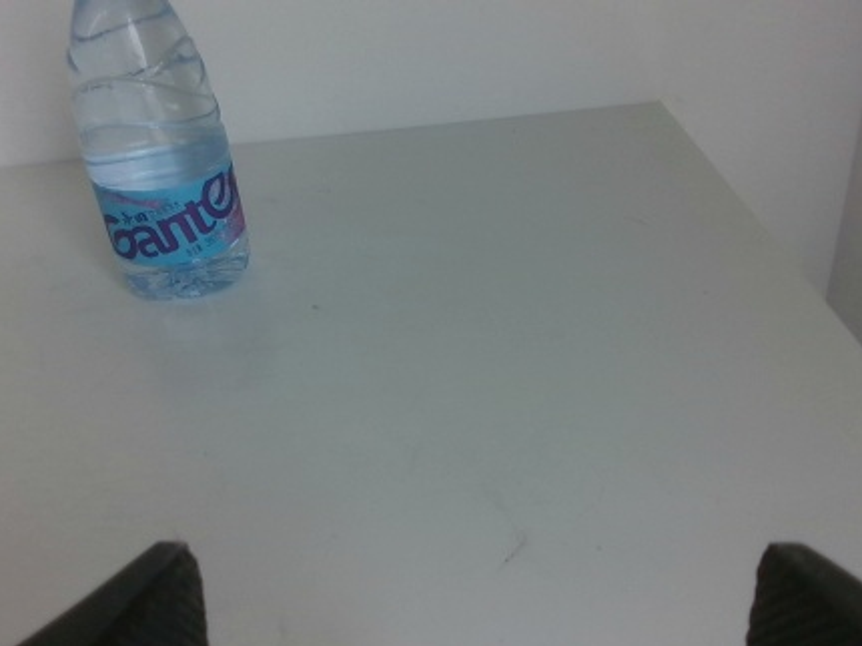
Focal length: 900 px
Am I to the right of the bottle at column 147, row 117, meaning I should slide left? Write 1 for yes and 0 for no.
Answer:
1
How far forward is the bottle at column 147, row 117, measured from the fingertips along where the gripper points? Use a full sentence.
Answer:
The gripper's remaining advance to be level with the bottle at column 147, row 117 is 0.319 meters.
